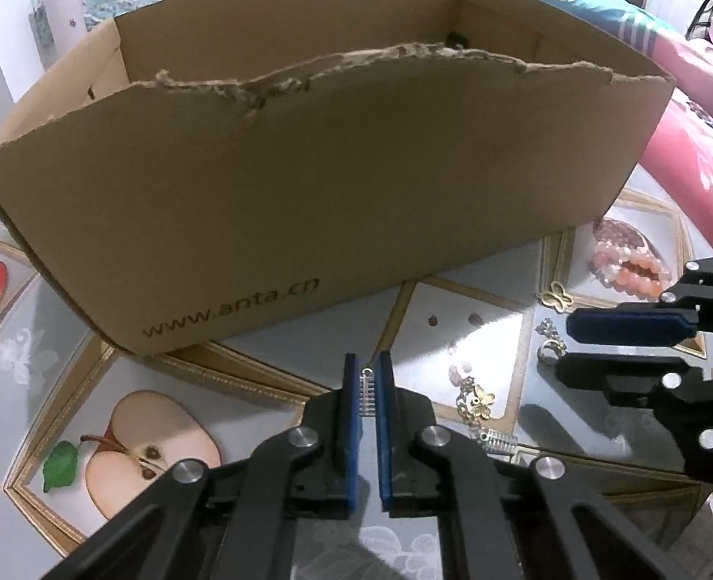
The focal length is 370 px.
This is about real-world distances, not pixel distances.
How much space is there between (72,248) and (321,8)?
0.249 metres

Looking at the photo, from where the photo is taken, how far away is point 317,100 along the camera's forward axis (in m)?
0.078

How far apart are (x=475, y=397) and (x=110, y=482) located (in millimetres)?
159

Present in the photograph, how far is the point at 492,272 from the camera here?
0.584 feet

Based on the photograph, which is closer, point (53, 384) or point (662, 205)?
point (53, 384)

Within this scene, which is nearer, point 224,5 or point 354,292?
point 354,292

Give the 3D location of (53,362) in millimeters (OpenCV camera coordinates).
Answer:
(-158, 39, 140)

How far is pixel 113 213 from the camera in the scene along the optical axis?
0.265 feet

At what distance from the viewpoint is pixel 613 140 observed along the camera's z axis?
13.3cm

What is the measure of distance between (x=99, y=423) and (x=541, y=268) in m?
0.232

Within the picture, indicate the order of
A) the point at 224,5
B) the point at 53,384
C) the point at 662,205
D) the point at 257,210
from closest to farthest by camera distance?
the point at 257,210, the point at 53,384, the point at 224,5, the point at 662,205

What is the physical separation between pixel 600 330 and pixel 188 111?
153 mm

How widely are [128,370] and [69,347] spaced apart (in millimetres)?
45

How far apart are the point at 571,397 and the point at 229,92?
170 mm

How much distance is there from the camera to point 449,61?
0.080 metres

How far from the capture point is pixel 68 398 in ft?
0.430

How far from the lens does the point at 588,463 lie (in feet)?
0.398

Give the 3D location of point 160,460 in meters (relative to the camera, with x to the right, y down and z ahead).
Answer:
(-0.079, 0.069, 0.122)

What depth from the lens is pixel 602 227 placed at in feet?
0.655

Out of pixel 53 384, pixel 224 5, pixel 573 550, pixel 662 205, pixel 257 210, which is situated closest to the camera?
pixel 573 550

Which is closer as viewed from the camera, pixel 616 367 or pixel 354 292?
pixel 616 367

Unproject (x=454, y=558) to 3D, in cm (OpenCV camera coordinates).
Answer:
(1.8, 4.9, 5.2)

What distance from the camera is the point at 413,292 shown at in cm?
17.0
